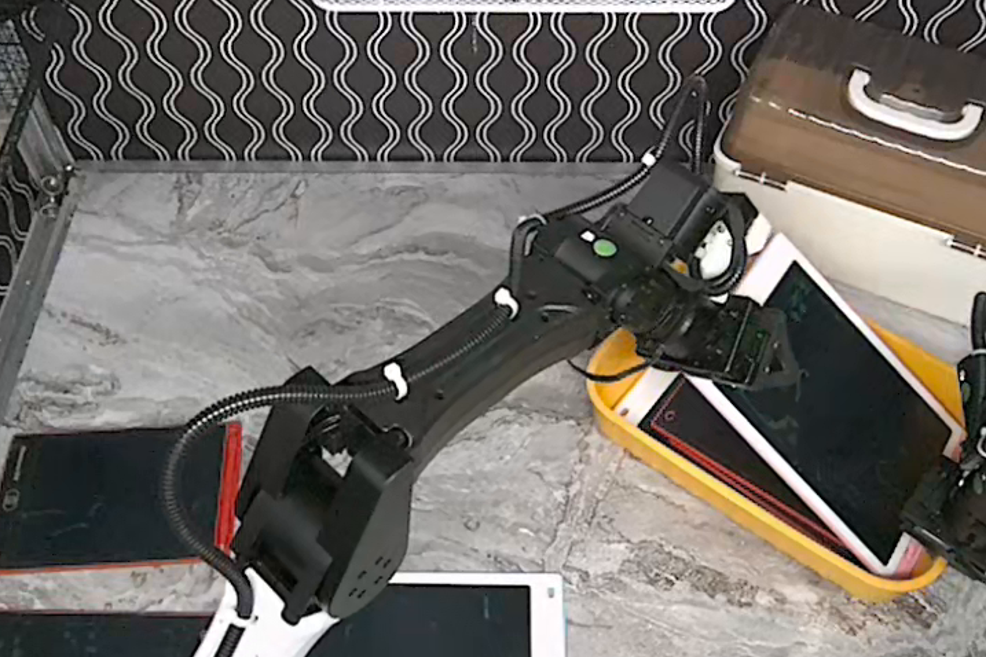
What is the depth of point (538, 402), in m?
1.02
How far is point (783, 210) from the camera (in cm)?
105.1
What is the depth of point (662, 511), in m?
0.95
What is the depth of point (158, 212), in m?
1.19
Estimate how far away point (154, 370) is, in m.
1.05
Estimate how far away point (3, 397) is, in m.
1.04
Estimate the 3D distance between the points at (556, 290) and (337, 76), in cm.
60.5
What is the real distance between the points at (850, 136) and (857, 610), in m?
0.43
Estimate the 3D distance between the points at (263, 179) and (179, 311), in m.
0.20
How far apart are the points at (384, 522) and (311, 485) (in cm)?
7.3
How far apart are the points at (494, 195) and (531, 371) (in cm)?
57.7
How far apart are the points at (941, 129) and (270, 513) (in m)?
0.72
